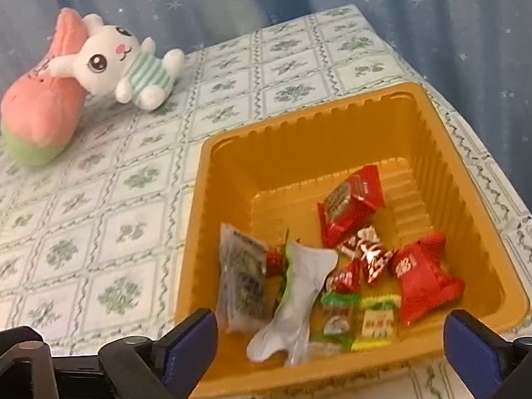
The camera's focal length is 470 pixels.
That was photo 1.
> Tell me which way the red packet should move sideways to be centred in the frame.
left
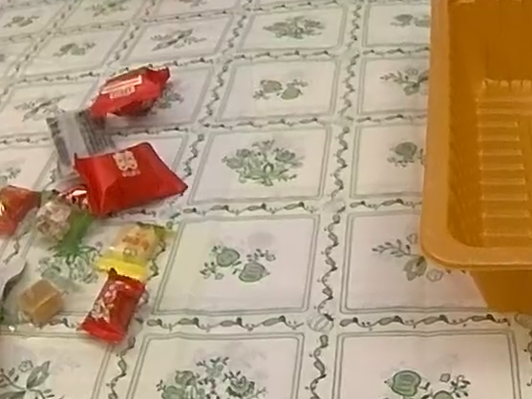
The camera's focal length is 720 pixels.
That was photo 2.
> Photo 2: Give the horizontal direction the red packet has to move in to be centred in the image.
right
